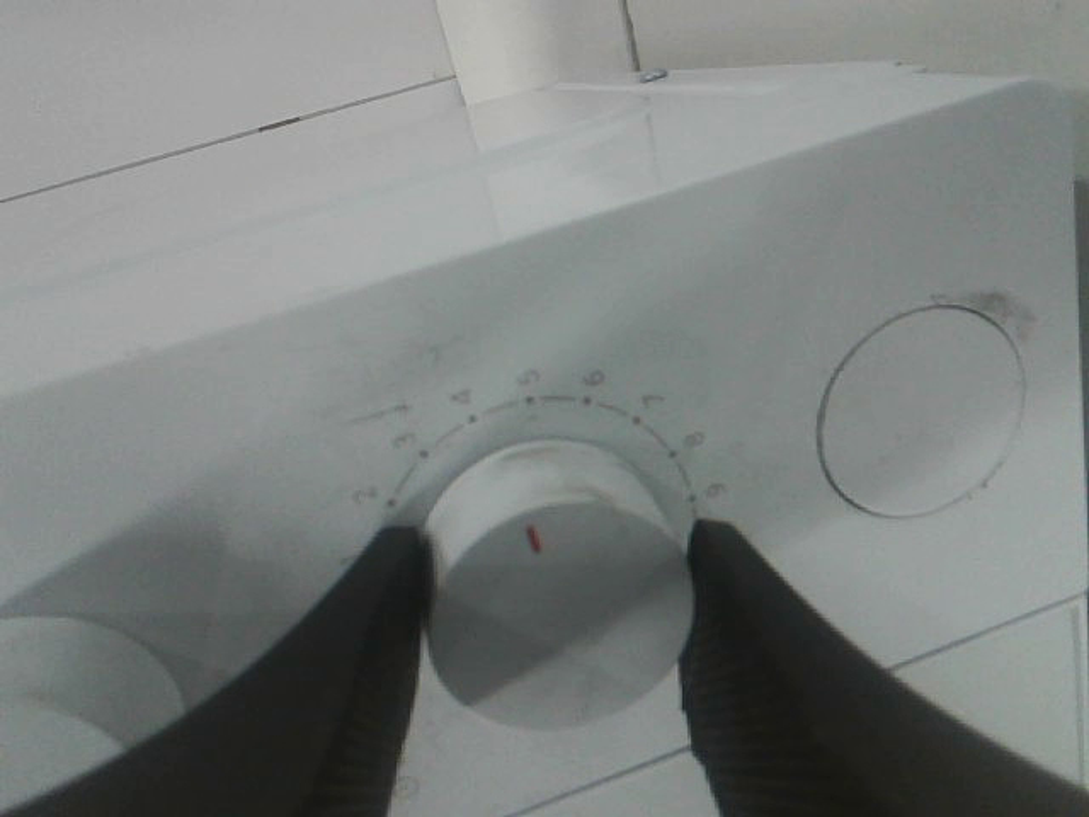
The dial — how wide is it in reality? [millimeters]
Answer: I'd put it at 33 mm.
